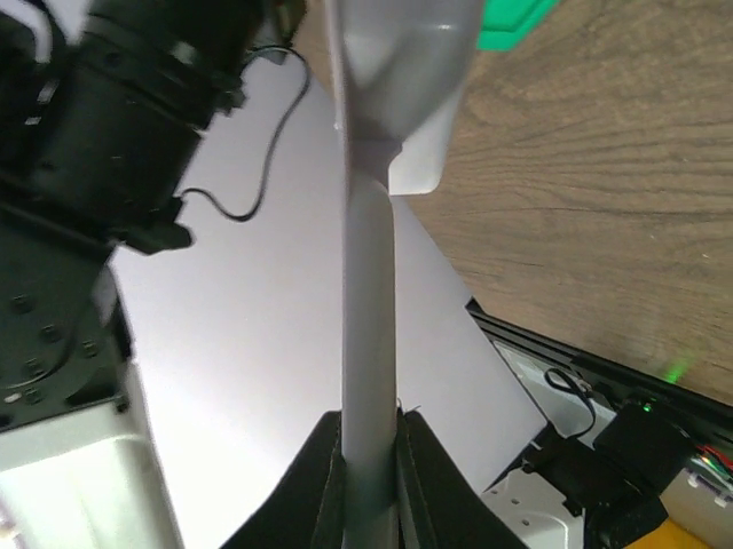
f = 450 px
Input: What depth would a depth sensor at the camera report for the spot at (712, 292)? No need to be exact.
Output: 10 in
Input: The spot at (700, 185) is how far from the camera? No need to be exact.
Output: 9 in
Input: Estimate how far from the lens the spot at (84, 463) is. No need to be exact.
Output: 7 in
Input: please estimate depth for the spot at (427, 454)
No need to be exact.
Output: 3 in
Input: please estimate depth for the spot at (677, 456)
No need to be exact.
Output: 14 in
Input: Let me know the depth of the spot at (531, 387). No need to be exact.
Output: 27 in
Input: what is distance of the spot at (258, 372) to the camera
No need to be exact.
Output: 23 in
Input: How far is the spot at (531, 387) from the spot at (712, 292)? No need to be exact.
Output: 18 in
